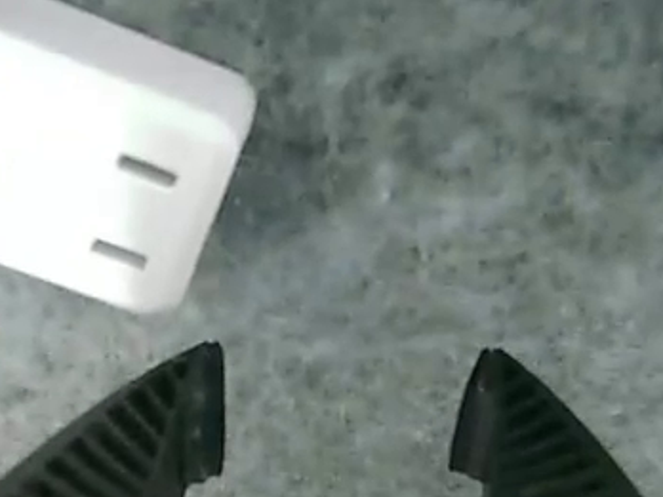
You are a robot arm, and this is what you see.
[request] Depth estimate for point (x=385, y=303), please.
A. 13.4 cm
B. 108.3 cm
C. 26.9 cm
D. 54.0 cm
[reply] A. 13.4 cm
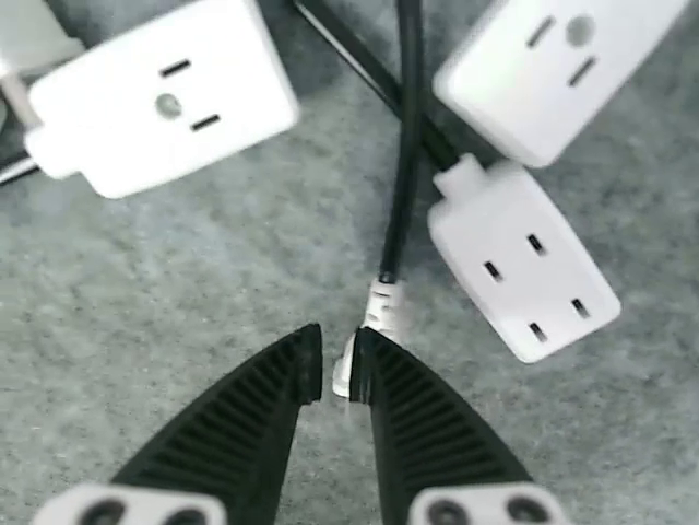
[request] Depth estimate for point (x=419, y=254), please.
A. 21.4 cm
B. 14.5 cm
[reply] B. 14.5 cm
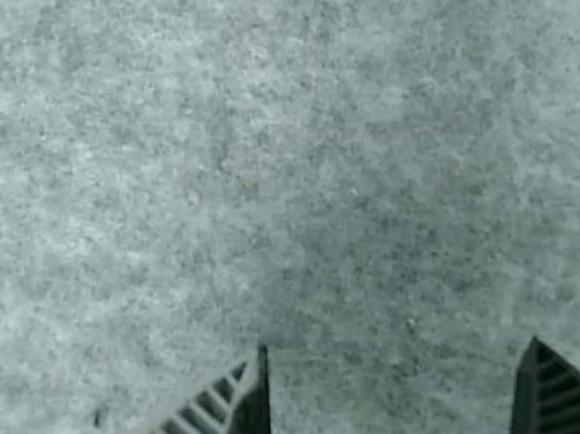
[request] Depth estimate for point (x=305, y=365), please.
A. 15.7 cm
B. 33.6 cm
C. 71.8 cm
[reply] A. 15.7 cm
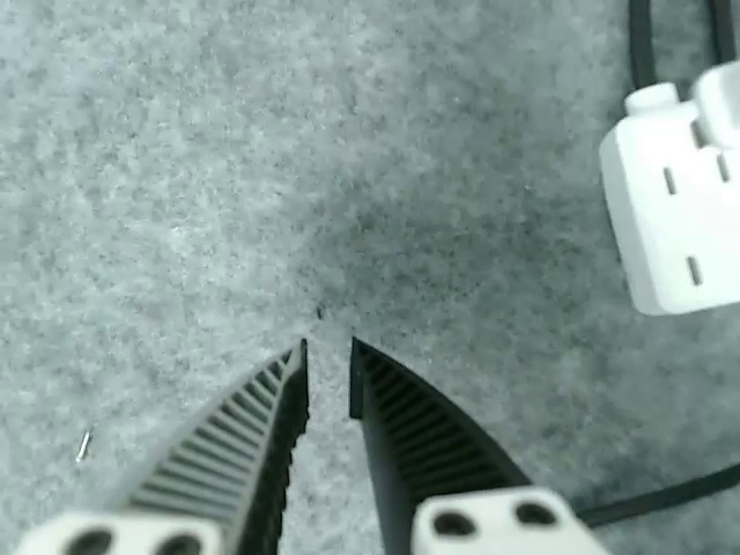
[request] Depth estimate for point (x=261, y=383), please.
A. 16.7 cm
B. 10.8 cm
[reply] B. 10.8 cm
